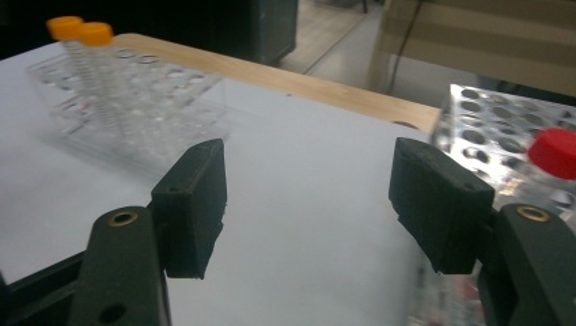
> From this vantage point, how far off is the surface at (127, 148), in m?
The camera is 0.279m from the surface at (127, 148).
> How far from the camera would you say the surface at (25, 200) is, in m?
The depth is 0.245m.
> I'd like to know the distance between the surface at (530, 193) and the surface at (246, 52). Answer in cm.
They're about 150.8cm apart.
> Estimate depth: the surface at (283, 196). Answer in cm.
It's 26.2cm away.
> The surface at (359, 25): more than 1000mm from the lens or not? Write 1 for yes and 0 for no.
1
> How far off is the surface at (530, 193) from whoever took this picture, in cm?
Roughly 12.3cm.
